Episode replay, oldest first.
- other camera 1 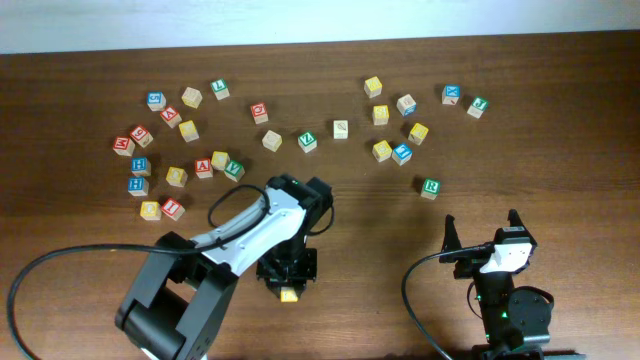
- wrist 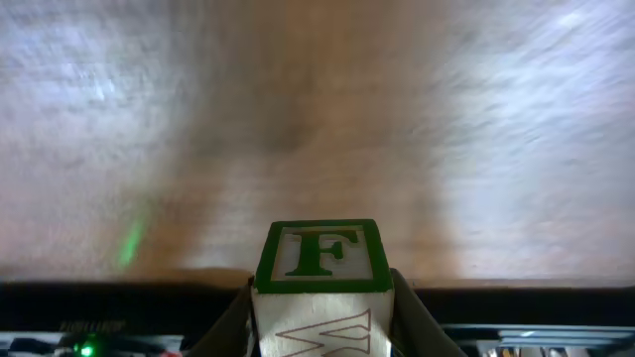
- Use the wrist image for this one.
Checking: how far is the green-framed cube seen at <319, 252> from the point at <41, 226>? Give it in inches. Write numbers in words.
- Six inches
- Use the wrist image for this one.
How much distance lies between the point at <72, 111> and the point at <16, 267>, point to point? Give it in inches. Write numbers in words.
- Seven inches
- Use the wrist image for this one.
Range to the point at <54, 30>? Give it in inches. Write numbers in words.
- Three inches
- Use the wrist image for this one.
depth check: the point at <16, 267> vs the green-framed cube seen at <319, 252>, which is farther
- The point at <16, 267>
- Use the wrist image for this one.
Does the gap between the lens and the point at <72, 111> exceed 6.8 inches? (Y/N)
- N
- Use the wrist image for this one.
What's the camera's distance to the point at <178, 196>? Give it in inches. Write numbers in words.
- Five inches
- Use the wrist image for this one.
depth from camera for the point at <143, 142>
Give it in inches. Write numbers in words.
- Four inches
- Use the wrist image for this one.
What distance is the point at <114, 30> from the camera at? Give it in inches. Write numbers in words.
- Three inches
